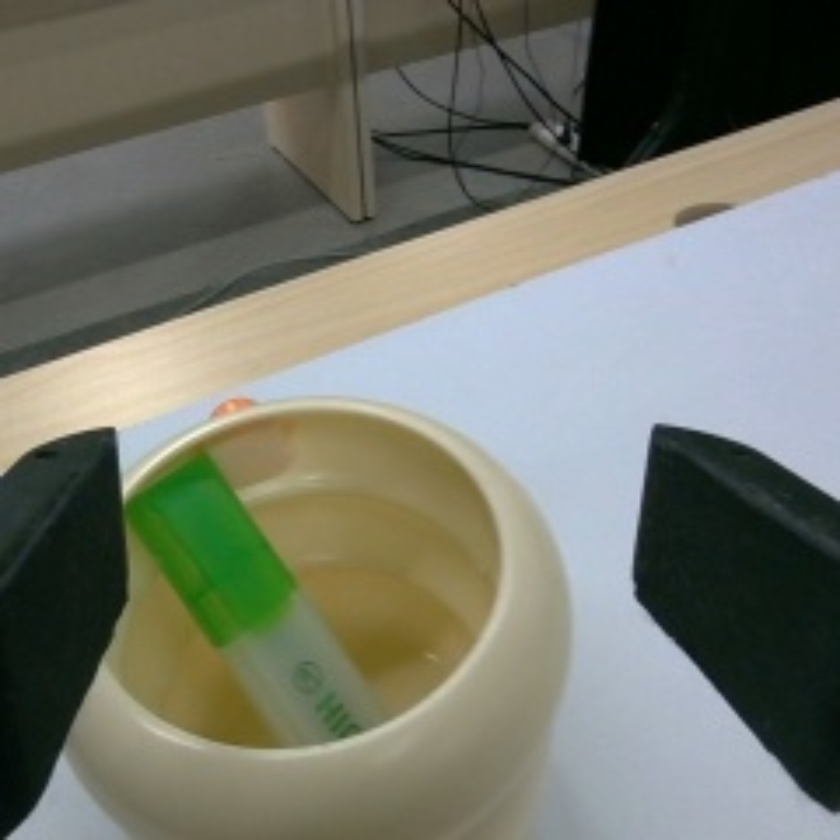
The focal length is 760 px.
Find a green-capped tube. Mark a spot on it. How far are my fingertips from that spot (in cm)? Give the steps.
Where the fingertips would meet: at (390, 463), depth ~ 11.2 cm
Green-capped tube: at (257, 607), depth ~ 16.5 cm
Ahead = object depth - fingertip depth = 16.5 - 11.2 = 5.3 cm
Right of the fingertips ~ -2.4 cm
Down from the fingertips ~ 3.4 cm
Straight-line distance = sqrt(ahead**2 + right**2 + down**2) = sqrt(5.3**2 + (-2.4)**2 + 3.4**2) = 6.7 cm
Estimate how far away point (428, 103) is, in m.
2.010
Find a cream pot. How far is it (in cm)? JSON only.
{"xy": [358, 785], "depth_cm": 11.2}
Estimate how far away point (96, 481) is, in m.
0.091
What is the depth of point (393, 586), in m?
0.204
